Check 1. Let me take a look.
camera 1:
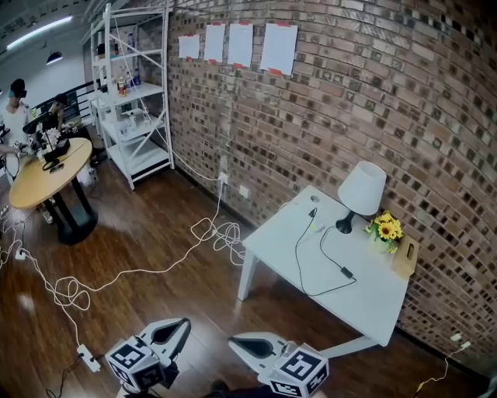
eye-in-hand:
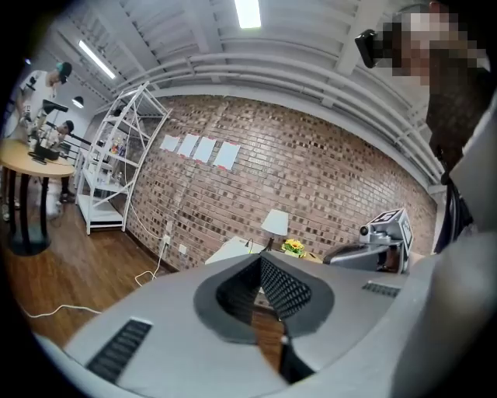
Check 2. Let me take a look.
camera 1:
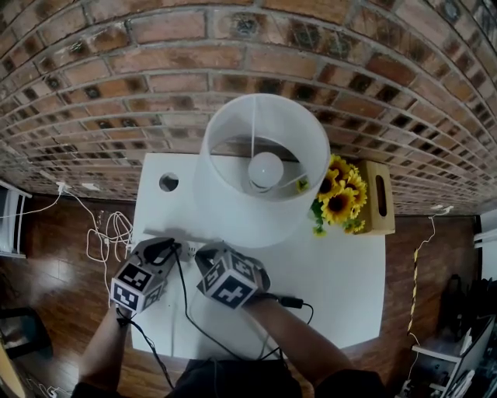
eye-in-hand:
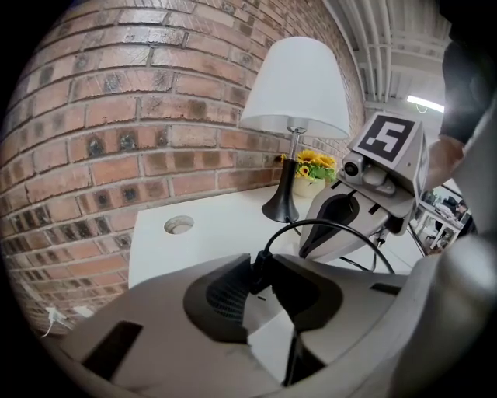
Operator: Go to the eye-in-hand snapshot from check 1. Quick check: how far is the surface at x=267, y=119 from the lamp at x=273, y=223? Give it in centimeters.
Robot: approx 115.9 cm
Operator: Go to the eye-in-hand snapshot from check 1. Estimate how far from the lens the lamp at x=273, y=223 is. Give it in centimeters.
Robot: Its depth is about 83.6 cm.
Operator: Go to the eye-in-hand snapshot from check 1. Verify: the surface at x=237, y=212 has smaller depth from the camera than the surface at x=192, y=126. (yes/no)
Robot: yes
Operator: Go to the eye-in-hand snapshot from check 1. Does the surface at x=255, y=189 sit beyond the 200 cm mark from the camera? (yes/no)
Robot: no
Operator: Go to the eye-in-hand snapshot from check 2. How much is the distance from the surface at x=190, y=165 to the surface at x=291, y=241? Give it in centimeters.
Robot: approx 28.1 cm
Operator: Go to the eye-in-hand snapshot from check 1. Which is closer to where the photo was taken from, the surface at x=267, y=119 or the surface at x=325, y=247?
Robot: The surface at x=325, y=247 is closer.
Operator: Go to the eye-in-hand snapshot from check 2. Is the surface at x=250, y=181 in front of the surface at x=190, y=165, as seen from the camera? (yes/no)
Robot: no
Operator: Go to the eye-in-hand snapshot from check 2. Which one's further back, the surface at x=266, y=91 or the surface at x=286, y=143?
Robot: The surface at x=286, y=143 is farther.
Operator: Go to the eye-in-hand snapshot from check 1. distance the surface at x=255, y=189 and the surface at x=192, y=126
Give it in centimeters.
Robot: That's roughly 117.6 cm.
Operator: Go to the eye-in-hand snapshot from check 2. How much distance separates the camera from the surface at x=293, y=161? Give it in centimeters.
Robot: 23.7 cm.
